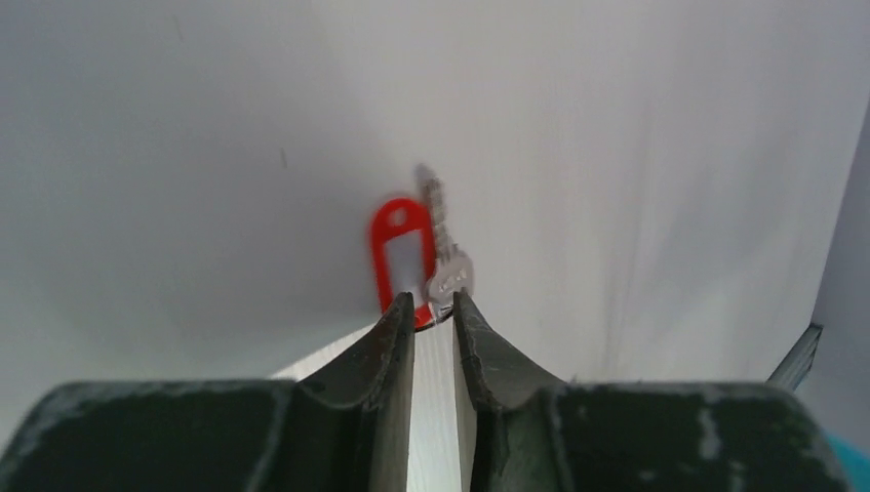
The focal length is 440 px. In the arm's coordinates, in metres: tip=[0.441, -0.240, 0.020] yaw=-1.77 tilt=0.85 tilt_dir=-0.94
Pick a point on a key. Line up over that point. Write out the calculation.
Key: at (451, 279)
Where the gripper would land: (416, 292)
Gap right in the image ≈ 0.015 m
Gap up in the image ≈ 0.002 m
Image right, in the arm's axes = (cos(yaw), sin(yaw)) = (cos(-1.77), sin(-1.77)) = (-0.198, -0.980)
Image up, in the arm's axes = (-sin(yaw), cos(yaw)) = (0.980, -0.198)
Move = gap right × image right + gap up × image up = 0.015 × (-0.198, -0.980) + 0.002 × (0.980, -0.198) = (-0.001, -0.015) m
Target = tip + move = (0.441, -0.240) + (-0.001, -0.015) = (0.440, -0.255) m
Length of the move = √((-0.001)² + (-0.015)²) = 0.015 m
Lined up before moving (within 0.02 m)? 0.015 < 0.02, so yes
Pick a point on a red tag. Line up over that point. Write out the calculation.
Red tag: at (400, 222)
Where the gripper would land: (416, 292)
Gap right in the image ≈ -0.006 m
Gap up in the image ≈ 0.026 m
Image right, in the arm's axes = (cos(yaw), sin(yaw)) = (cos(-1.77), sin(-1.77)) = (-0.198, -0.980)
Image up, in the arm's axes = (-sin(yaw), cos(yaw)) = (0.980, -0.198)
Move = gap right × image right + gap up × image up = -0.006 × (-0.198, -0.980) + 0.026 × (0.980, -0.198) = (0.027, 0.001) m
Target = tip + move = (0.441, -0.240) + (0.027, 0.001) = (0.468, -0.239) m
Length of the move = √(0.027² + 0.001²) = 0.027 m
Lined up before moving (within 0.02 m)? 0.027 ≥ 0.02, so no
